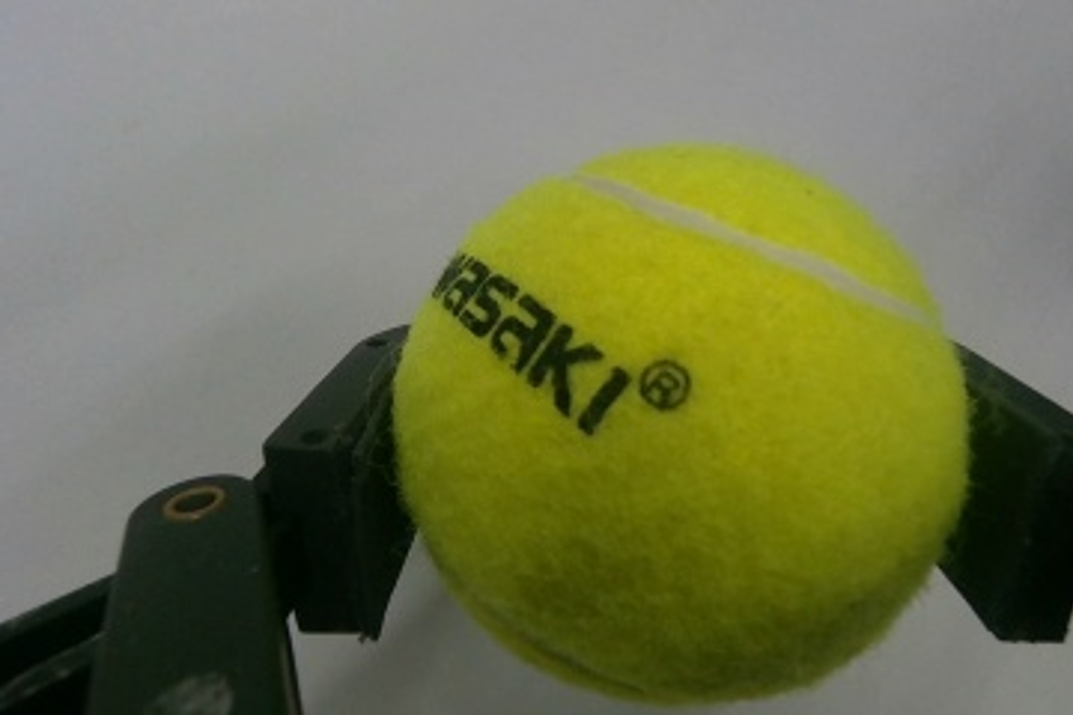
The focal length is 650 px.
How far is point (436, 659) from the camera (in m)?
0.13
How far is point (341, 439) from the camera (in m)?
0.07
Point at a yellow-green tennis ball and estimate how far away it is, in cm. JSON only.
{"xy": [684, 394], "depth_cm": 4.3}
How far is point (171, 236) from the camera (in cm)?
14.9
